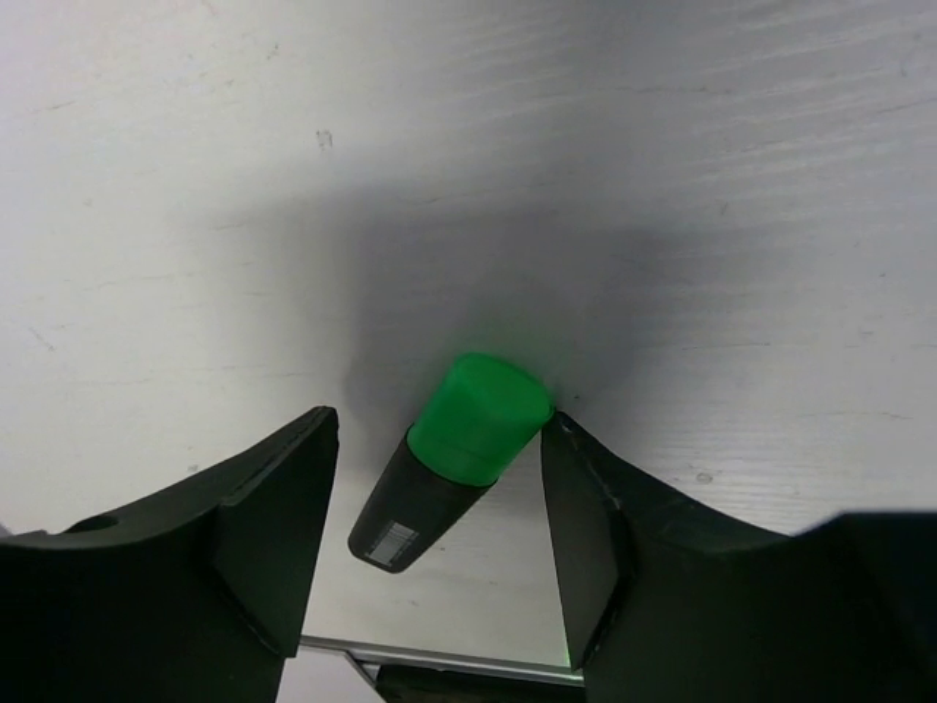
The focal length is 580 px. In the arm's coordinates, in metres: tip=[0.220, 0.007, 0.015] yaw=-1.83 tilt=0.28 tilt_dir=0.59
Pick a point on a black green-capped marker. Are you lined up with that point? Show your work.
Black green-capped marker: at (489, 406)
Spot straight below the gripper: (436, 421)
Gap right in the image ≈ 0.015 m
Gap up in the image ≈ 0.014 m
Image right, in the arm's axes = (cos(yaw), sin(yaw)) = (cos(-1.83), sin(-1.83)) = (-0.256, -0.967)
Image up, in the arm's axes = (-sin(yaw), cos(yaw)) = (0.967, -0.256)
Move = gap right * image right + gap up * image up = 0.015 * (-0.256, -0.967) + 0.014 * (0.967, -0.256) = (0.010, -0.018) m
Target = tip + move = (0.220, 0.007) + (0.010, -0.018) = (0.230, -0.011) m
Length of the move = sqrt(0.010^2 + (-0.018)^2) = 0.021 m
Lined up (within 0.02 m)? 0.021 >= 0.02, so no
